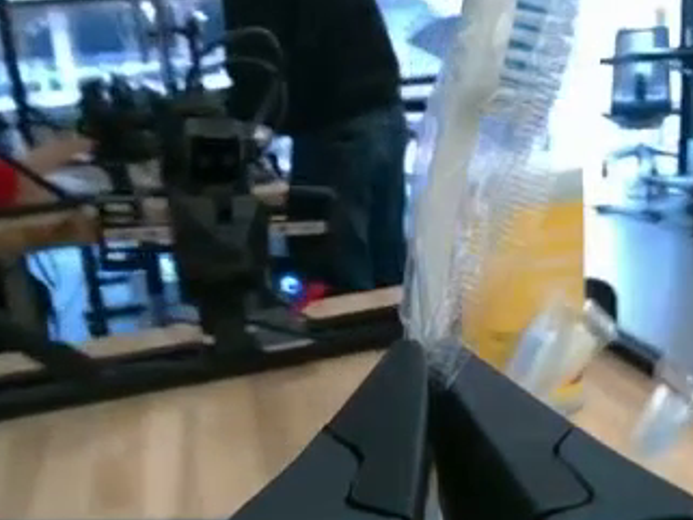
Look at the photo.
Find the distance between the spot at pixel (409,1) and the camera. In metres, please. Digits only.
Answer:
4.439
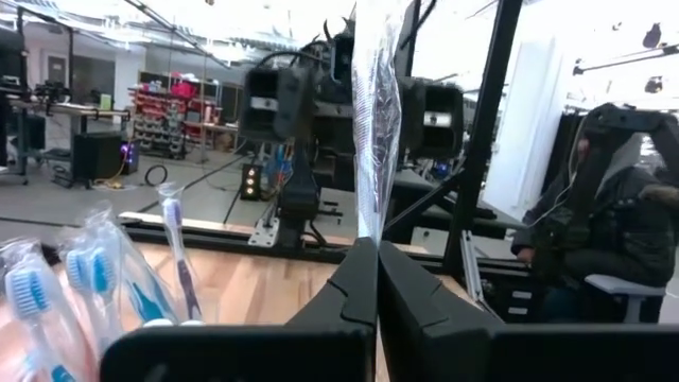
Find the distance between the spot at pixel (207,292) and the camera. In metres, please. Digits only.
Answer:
0.552
